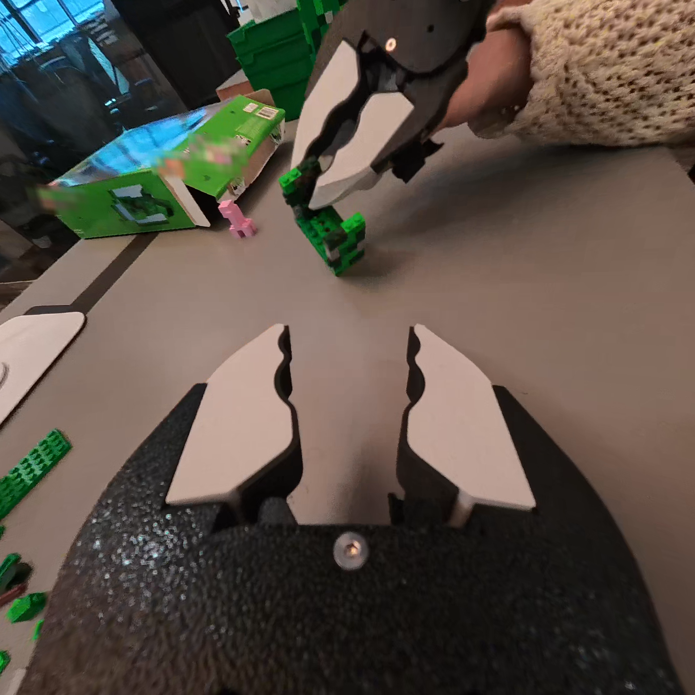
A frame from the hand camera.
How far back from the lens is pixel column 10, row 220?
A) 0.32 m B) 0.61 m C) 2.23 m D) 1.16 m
C) 2.23 m

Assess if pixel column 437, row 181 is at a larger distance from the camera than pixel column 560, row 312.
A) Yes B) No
A) Yes

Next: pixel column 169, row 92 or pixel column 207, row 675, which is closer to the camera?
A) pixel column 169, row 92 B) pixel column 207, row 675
B) pixel column 207, row 675

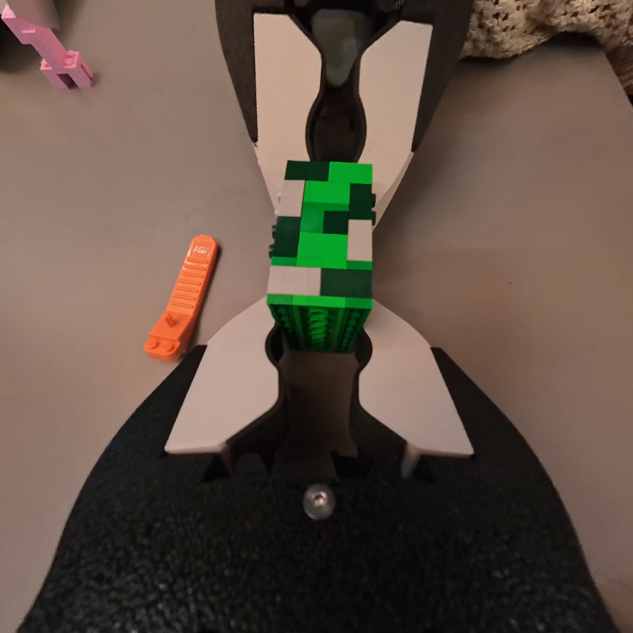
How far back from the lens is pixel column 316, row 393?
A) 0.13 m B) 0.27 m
A) 0.13 m

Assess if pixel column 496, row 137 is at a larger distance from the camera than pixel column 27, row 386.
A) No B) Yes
B) Yes

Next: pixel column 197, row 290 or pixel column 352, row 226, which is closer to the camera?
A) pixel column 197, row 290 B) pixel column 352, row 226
B) pixel column 352, row 226

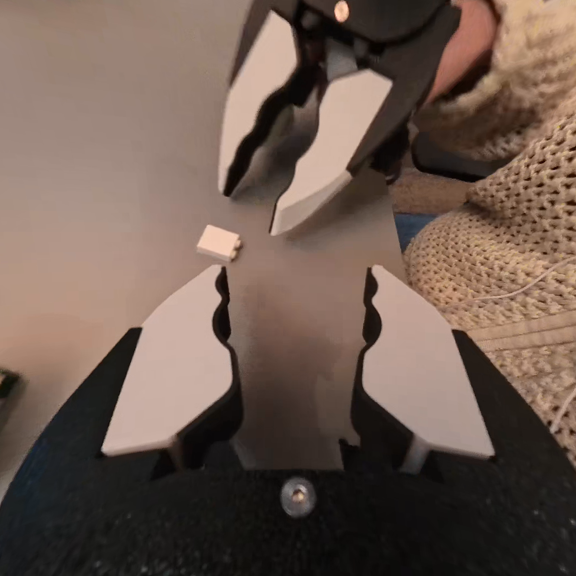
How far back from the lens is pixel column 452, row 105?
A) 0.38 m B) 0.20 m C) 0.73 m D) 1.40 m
B) 0.20 m

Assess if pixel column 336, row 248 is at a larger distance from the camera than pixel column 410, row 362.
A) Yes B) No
A) Yes

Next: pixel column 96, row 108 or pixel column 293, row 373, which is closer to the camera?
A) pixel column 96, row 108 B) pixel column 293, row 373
B) pixel column 293, row 373

